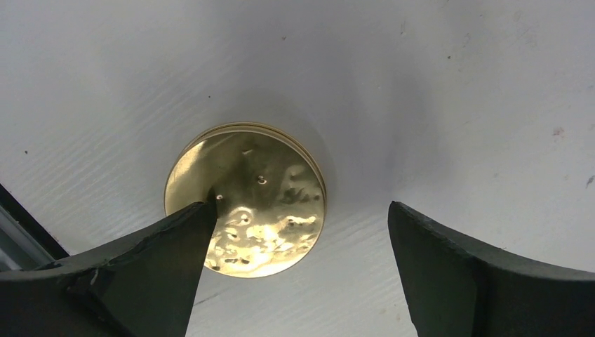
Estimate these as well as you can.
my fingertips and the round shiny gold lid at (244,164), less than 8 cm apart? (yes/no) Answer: Yes.
